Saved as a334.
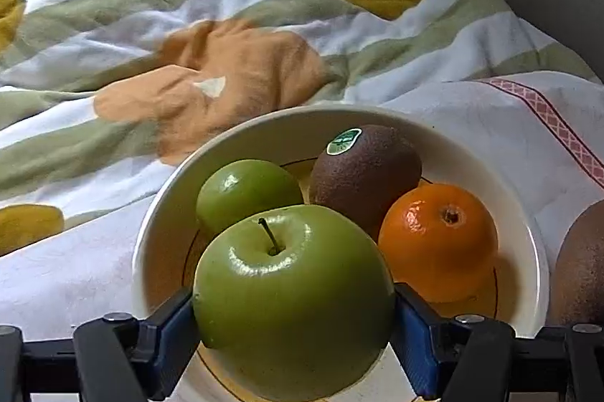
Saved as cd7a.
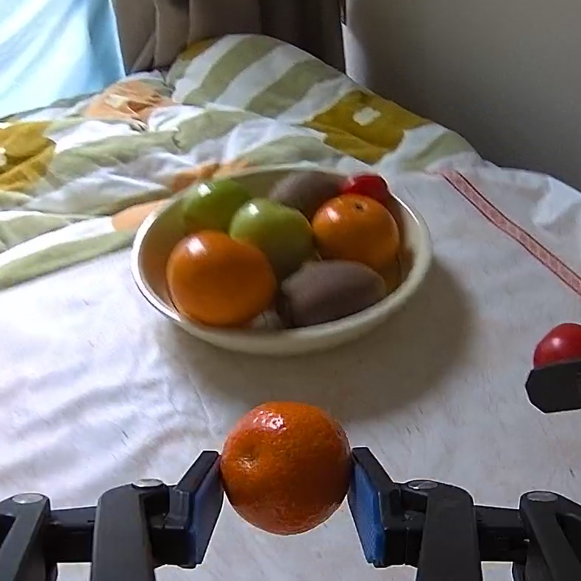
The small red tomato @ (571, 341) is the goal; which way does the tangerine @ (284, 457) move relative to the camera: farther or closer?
farther
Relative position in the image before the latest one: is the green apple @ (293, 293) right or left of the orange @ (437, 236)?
left
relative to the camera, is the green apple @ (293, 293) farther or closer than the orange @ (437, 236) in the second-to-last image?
closer
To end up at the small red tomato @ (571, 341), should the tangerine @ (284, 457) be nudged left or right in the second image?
right
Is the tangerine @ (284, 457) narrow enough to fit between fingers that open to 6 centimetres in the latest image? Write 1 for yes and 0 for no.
1
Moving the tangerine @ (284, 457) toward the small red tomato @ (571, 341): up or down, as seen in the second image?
up
